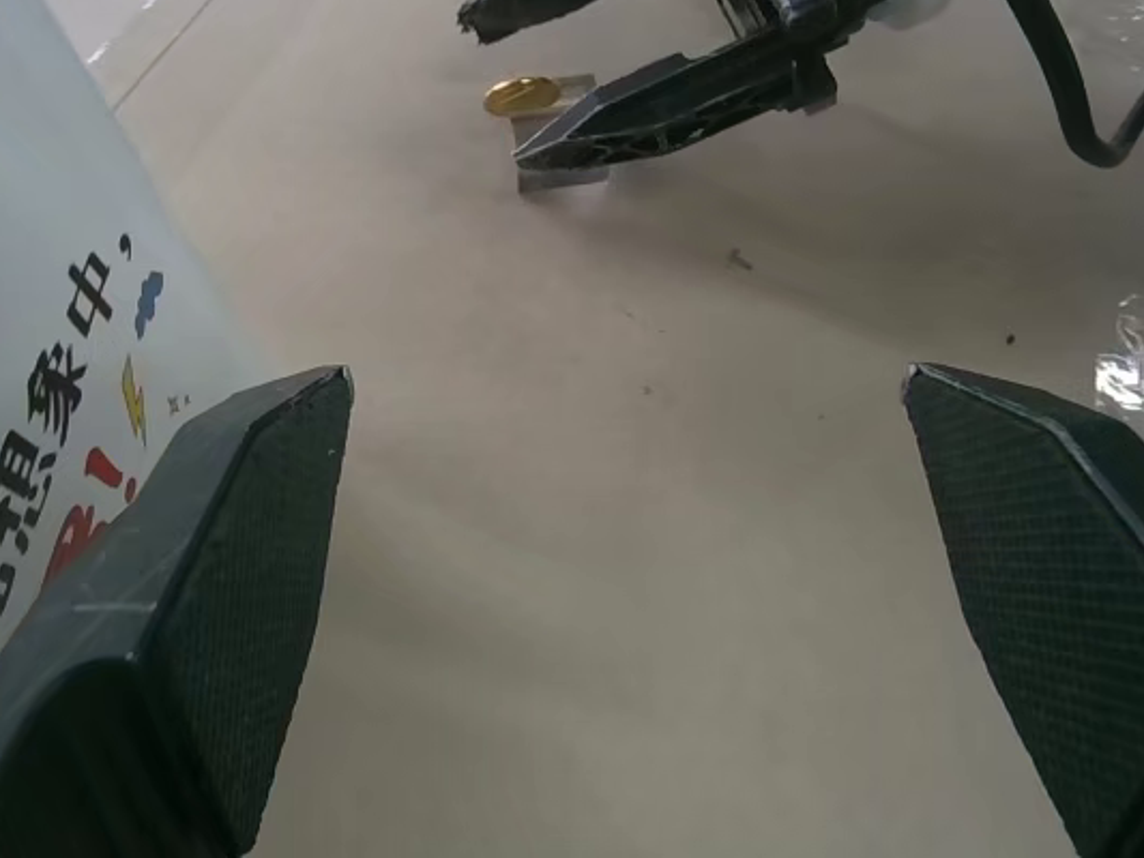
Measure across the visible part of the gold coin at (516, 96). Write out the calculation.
Actual size ≈ 2.3 cm
Endpoints: (486, 103), (558, 88)
Size in the image = sqrt((558 - 486)^2 + (103 - 88)^2) = 74 px
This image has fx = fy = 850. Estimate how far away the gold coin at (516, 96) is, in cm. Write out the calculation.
Depth = focal length * actual size / size in the image = 850 * 2.3 / 74 = 26.4 cm
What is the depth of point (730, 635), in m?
0.190
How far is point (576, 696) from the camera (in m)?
0.182
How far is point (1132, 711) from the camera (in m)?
0.063
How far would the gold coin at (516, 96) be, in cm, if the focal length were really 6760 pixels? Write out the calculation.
Depth = focal length * actual size / size in the image = 6760 * 2.3 / 74 = 210.1 cm
